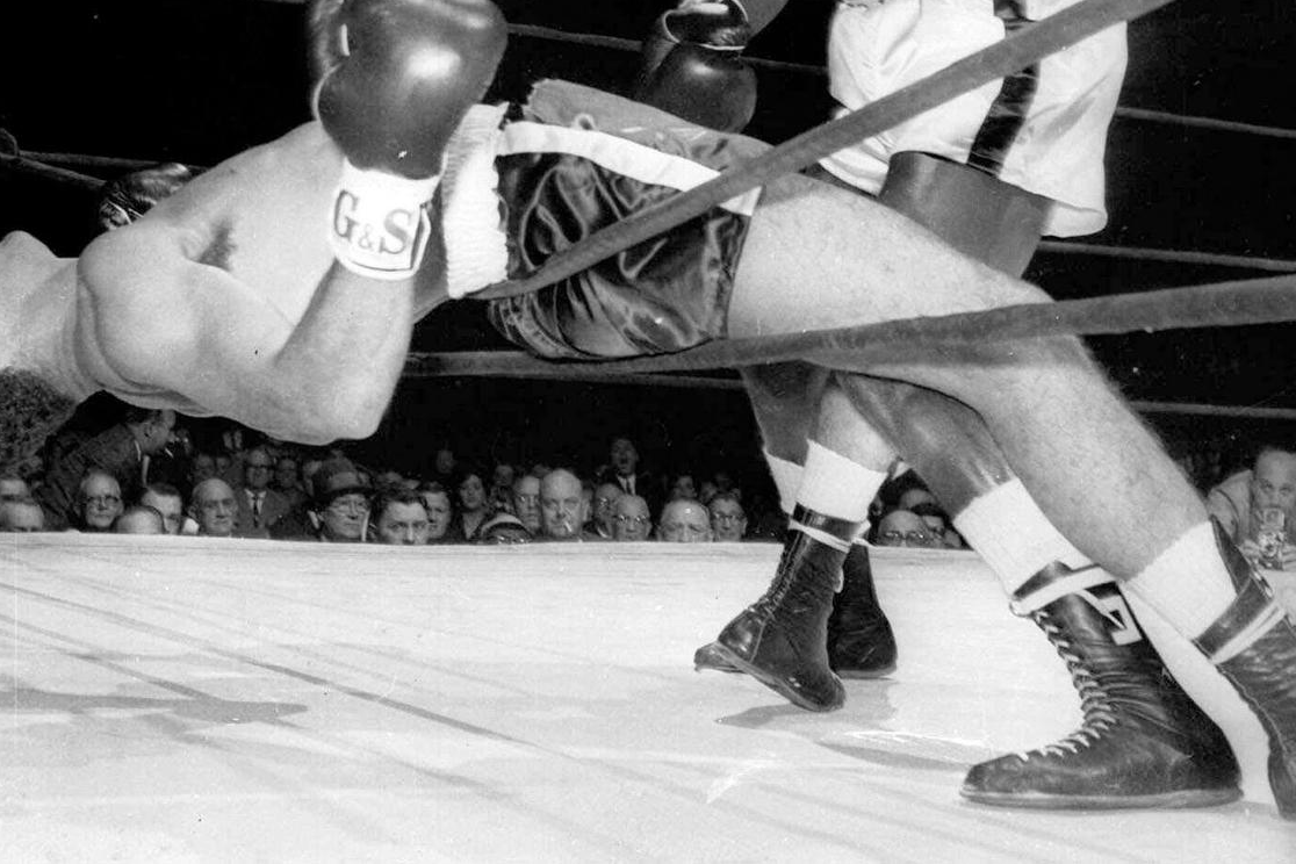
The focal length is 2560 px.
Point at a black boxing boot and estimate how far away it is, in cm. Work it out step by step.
Location: (1118, 715)
Edges: (1046, 567), (1151, 808)
Size in the image = sqrt((1151 - 1046)**2 + (808 - 567)**2) = 263 px
Actual size ~ 30.3 cm
Depth = focal length * actual size / size in the image = 2560 * 30.3 / 263 = 294.9 cm
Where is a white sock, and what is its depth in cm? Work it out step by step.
Location: (1014, 534)
Edges: (967, 503), (1081, 567)
Size in the image = sqrt((1081 - 967)**2 + (567 - 503)**2) = 131 px
Actual size ~ 15.6 cm
Depth = focal length * actual size / size in the image = 2560 * 15.6 / 131 = 304.9 cm
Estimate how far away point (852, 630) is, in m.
3.76
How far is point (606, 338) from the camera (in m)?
3.01
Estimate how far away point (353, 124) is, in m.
2.83
